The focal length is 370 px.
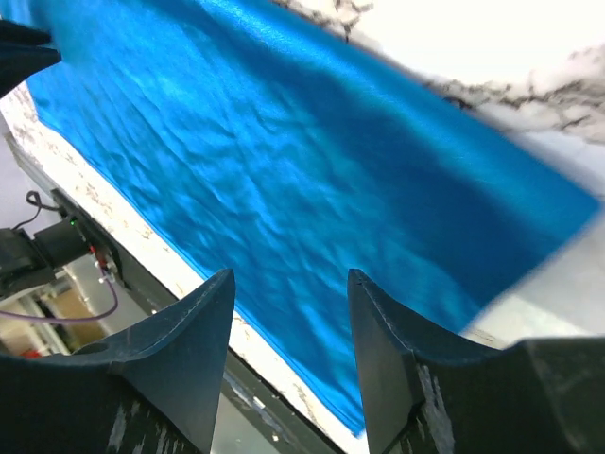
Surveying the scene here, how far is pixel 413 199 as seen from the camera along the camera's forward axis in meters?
0.14

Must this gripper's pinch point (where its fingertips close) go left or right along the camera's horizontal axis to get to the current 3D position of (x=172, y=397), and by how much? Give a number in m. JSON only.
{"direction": "left", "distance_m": 0.023}

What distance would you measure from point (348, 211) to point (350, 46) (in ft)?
0.22

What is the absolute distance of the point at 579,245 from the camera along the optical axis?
0.377ft

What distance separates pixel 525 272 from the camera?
121 mm

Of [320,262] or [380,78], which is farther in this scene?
[320,262]

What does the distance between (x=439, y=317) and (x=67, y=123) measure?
0.43 metres

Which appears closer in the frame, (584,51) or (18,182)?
(584,51)

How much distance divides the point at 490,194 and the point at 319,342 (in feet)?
0.53

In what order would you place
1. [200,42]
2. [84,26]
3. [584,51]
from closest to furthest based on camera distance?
[584,51], [200,42], [84,26]

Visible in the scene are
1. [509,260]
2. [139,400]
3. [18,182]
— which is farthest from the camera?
[18,182]

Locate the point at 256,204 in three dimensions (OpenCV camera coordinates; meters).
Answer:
(-0.029, -0.014, 0.219)

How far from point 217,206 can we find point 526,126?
0.19 m

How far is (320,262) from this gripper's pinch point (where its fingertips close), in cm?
5.5

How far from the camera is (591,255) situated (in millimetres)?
114

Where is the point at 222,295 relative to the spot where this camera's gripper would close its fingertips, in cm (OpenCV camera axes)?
(-2.2, 0.3, -2.1)

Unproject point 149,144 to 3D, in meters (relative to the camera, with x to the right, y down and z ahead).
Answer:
(-0.118, -0.064, 0.280)

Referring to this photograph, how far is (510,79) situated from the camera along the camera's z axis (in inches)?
4.18

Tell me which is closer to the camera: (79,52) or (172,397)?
(172,397)

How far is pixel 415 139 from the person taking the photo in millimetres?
126

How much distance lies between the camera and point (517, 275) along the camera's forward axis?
123 mm

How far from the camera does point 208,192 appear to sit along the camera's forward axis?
25.2cm

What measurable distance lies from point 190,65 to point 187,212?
124mm

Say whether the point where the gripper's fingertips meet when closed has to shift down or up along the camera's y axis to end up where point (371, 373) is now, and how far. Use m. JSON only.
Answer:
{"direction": "down", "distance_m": 0.019}

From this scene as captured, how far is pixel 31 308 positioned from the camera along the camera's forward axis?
2438mm

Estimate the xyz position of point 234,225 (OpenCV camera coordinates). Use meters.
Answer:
(-0.047, -0.002, 0.248)

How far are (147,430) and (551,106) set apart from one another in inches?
4.99
